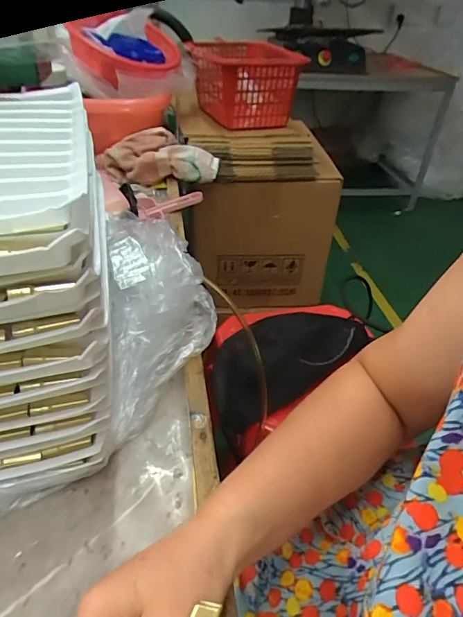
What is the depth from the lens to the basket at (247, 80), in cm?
91.1
